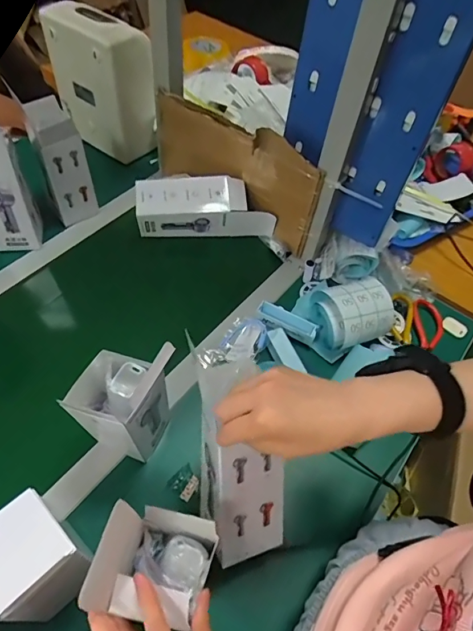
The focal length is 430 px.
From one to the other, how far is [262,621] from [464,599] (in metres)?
0.336

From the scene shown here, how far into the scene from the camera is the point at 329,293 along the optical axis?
0.656 m

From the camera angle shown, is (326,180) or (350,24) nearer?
(350,24)

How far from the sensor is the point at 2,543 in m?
0.355

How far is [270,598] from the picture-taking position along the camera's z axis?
0.484 m

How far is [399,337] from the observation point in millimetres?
699

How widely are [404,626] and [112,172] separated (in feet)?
3.014

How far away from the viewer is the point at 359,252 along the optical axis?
75.1cm

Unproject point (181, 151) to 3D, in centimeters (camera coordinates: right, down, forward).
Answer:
(-10.4, -31.0, 82.7)

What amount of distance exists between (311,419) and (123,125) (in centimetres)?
76.0

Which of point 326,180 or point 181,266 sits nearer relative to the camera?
point 326,180

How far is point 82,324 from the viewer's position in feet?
3.026

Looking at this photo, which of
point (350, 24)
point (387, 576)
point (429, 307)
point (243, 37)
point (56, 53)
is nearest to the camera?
point (387, 576)

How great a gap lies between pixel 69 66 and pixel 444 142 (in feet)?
2.612

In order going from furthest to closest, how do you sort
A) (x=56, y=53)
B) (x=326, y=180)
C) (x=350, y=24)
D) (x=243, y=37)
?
(x=243, y=37) → (x=56, y=53) → (x=326, y=180) → (x=350, y=24)

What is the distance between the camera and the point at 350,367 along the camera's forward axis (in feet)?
2.106

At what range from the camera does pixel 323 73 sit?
0.605m

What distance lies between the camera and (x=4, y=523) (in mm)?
364

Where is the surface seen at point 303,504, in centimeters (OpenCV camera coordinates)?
(9.6, 26.9, 60.9)

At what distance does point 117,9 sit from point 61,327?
1932 millimetres

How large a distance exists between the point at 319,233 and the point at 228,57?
1.901 ft

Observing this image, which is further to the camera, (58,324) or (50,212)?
(58,324)

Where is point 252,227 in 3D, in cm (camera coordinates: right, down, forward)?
(3.0, -16.0, 79.4)
